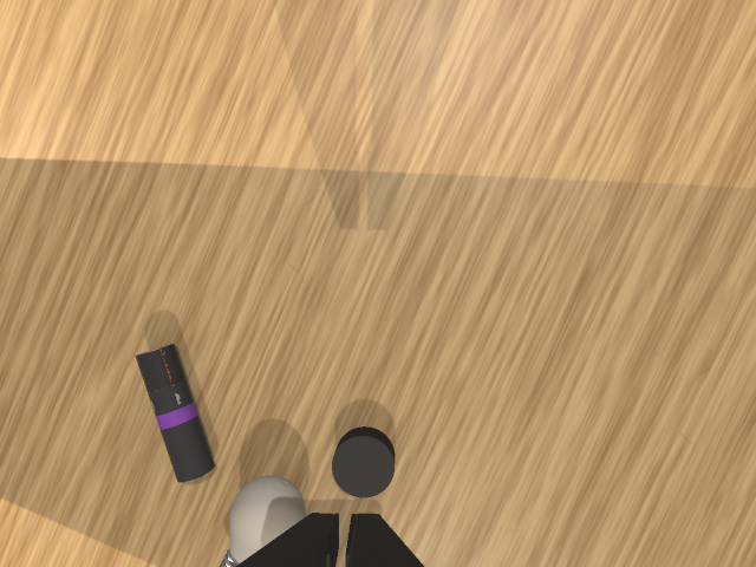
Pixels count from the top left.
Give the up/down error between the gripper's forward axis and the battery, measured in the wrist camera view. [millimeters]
up 11mm

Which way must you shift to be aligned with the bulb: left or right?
left

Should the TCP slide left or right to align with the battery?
left

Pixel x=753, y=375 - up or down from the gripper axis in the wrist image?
up

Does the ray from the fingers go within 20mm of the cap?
yes

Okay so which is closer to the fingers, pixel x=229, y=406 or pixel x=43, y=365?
pixel x=229, y=406

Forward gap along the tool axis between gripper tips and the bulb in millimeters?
54mm

